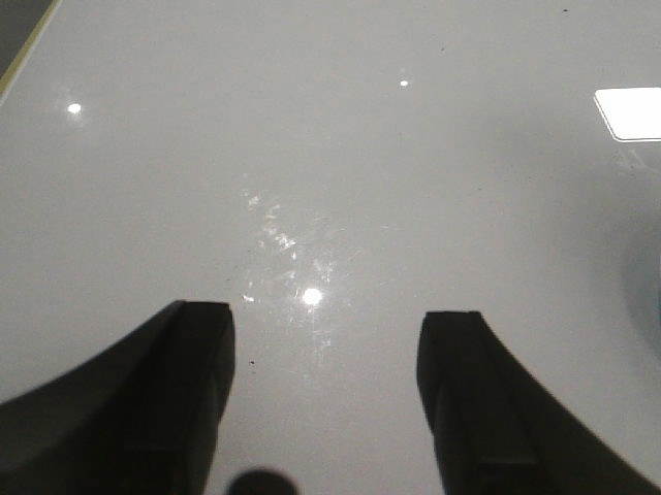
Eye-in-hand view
**So how far away from us is point (556, 180) in this picture? Reply in plain English.**
Depth: 17.0 inches.

**quick q: point (66, 189) under 7 inches from the cam? Return a boolean.**
False

**Is point (20, 219) set back farther from the camera than point (291, 411)? Return a boolean.**
True

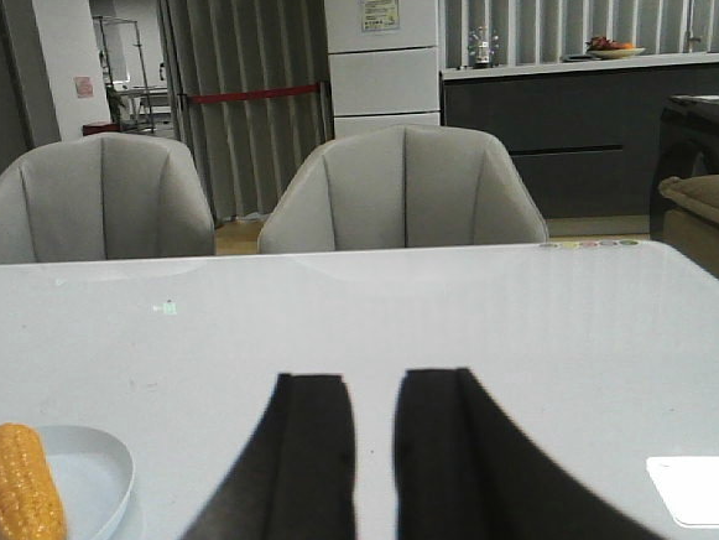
**So how far away from us is point (308, 330) in this picture? Reply in plain English.**
Depth: 26.4 inches.

**quick q: point (602, 285) under 49 inches from the cam? Return a boolean.**
True

**Is point (578, 290) set back farther from the camera than point (574, 440)? Return a boolean.**
True

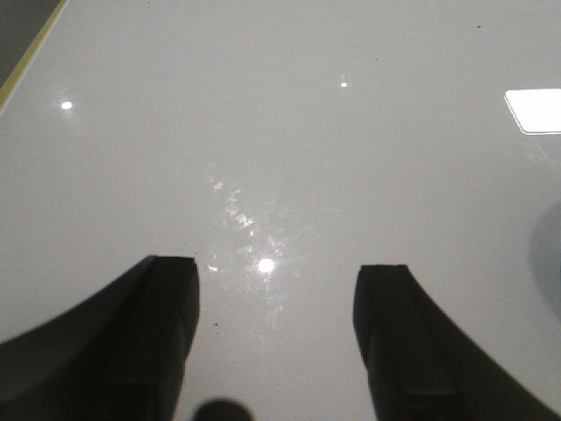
**So how far away from us is point (137, 148) in this picture? Reply in plain English.**
Depth: 18.8 inches.

**quick q: point (24, 319) under 6 inches from the cam? Return a boolean.**
False

**Is point (279, 224) set back farther from the camera than point (427, 386)? Return a boolean.**
True

